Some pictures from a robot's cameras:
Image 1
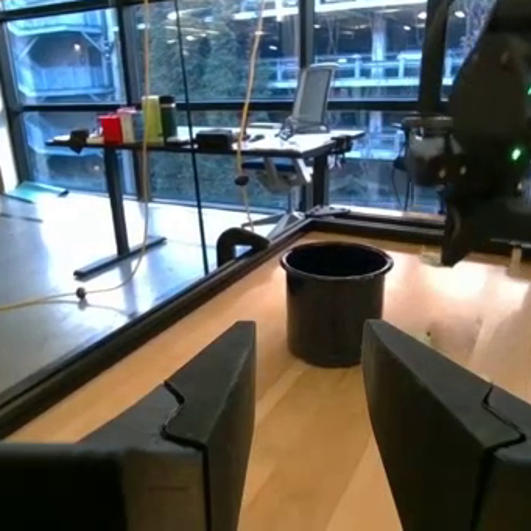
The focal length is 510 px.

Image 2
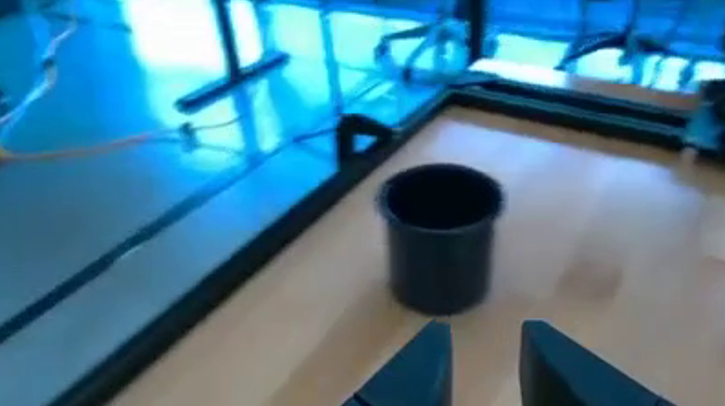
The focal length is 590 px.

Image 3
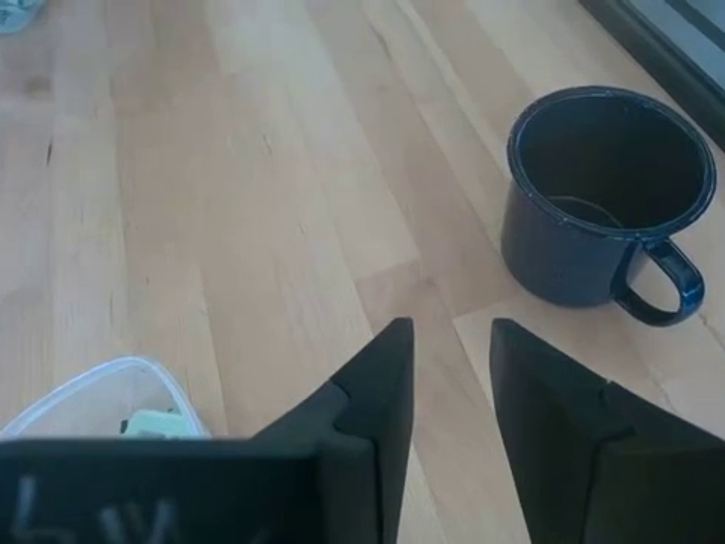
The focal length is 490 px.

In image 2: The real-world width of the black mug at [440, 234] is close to 8.1 centimetres.
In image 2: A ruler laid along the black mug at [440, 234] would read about 12.9 centimetres.
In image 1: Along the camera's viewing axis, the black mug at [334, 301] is 43.1 centimetres out.
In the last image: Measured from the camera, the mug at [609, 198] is 31.6 centimetres away.
